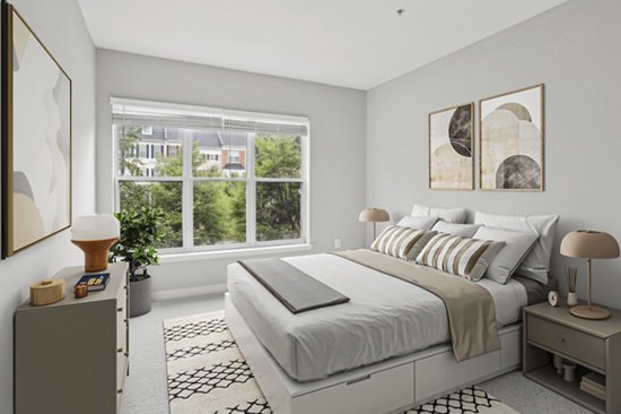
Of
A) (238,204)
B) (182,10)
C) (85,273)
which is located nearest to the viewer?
(85,273)

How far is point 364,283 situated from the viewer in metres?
2.69

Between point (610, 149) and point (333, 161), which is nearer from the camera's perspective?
point (610, 149)

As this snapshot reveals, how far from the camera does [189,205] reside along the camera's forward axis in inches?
171

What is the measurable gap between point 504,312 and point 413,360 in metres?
0.85

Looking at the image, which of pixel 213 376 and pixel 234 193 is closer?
pixel 213 376

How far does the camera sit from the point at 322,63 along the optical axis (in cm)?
413

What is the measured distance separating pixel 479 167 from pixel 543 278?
1.24m

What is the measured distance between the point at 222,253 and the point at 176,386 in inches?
80.4

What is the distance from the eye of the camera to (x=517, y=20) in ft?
9.86

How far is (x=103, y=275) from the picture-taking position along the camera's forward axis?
2067 millimetres

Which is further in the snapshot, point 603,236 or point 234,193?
point 234,193

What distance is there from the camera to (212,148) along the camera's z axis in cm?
447

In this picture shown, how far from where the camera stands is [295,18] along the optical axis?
3.04 meters

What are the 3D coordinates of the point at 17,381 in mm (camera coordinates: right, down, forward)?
(-1253, 746, 1592)

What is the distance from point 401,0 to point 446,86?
1391 mm

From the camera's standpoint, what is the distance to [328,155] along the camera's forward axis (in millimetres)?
5038

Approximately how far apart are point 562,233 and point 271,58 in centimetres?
327

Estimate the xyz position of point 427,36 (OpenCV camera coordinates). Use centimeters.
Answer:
(111, -162, 336)

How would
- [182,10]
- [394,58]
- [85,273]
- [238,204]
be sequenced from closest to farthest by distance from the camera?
[85,273], [182,10], [394,58], [238,204]

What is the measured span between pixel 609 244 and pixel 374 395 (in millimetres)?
1719

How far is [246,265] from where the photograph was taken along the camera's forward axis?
126 inches

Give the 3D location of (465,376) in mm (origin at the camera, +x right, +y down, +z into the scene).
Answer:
(1020, 1107, 2342)
